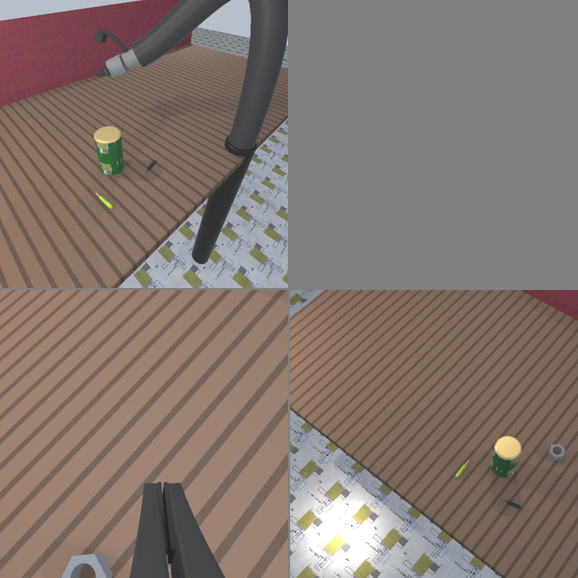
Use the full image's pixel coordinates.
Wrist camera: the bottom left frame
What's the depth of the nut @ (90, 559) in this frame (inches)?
Approx. 8.9 inches.
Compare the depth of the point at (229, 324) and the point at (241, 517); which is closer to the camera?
The point at (241, 517).
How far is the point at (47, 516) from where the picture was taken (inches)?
Approx. 10.7 inches.
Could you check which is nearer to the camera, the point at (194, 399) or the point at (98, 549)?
The point at (98, 549).
